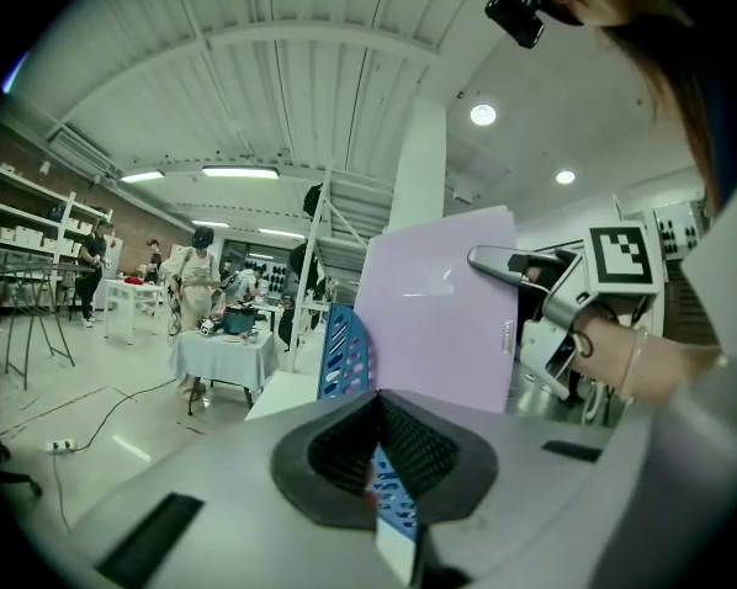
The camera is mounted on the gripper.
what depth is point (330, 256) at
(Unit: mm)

The depth is 1609 millimeters.

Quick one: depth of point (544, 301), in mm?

It's 137 millimeters away.

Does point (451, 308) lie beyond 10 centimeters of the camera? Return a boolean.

true

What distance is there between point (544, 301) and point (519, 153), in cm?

About 646.9 centimeters.

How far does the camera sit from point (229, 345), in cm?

107.9 centimeters.

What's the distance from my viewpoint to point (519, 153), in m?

3.481 meters, roughly.

